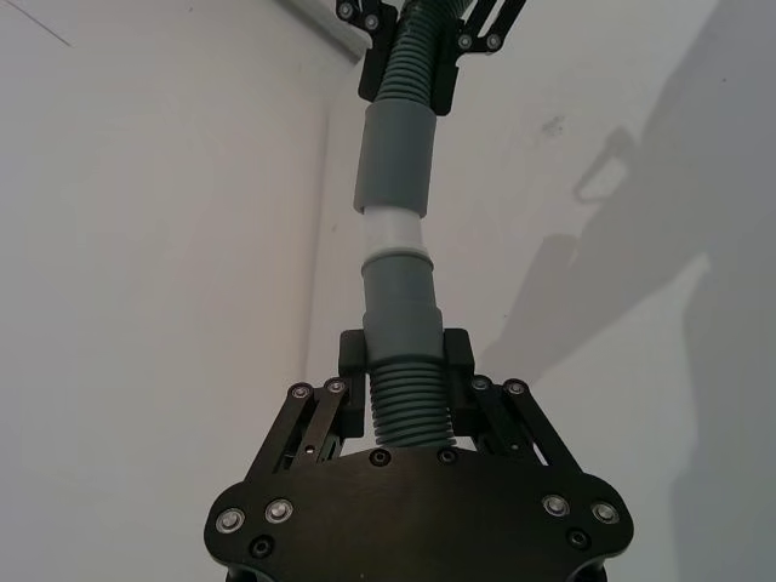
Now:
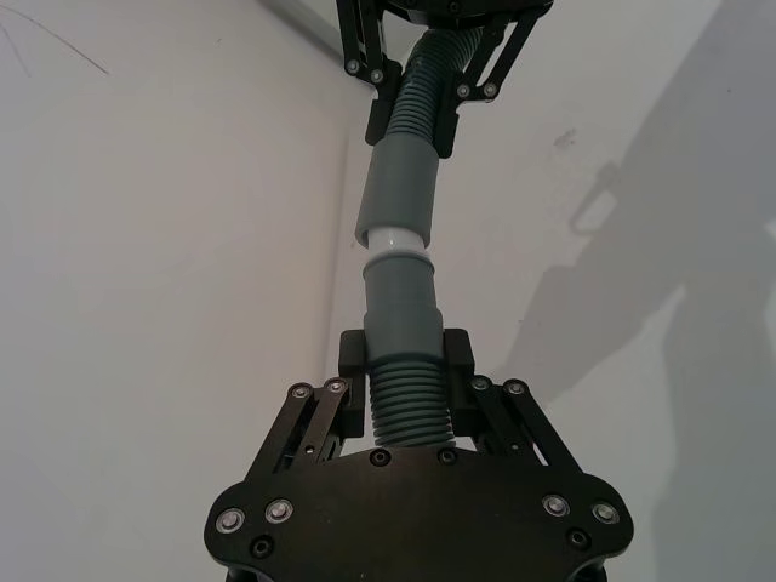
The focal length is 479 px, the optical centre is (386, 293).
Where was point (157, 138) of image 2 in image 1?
[126, 118]
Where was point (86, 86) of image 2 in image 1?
[46, 60]
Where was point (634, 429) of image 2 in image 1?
[624, 432]
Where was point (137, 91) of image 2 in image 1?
[103, 66]
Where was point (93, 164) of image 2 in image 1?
[58, 146]
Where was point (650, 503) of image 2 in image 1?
[639, 509]
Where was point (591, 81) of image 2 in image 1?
[580, 63]
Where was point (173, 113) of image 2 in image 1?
[144, 90]
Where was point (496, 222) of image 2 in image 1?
[482, 210]
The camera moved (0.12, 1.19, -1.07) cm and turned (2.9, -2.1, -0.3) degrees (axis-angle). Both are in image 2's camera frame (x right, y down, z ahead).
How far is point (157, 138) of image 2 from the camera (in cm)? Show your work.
Same point in image 1: (126, 118)
Lens distortion: small
Without the rotation = (126, 118) rotated by (-2.9, 2.1, 0.3) degrees = (153, 147)
Shift in y = 147 − 138 = 9 px, too small to triangulate
Depth ≈ 51.9 cm
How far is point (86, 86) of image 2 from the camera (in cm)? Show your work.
Same point in image 1: (46, 60)
Lens distortion: small
Without the rotation = (46, 60) rotated by (-2.9, 2.1, 0.3) degrees = (80, 93)
Shift in y = 93 − 86 = 7 px, too small to triangulate
Depth ≈ 48.4 cm
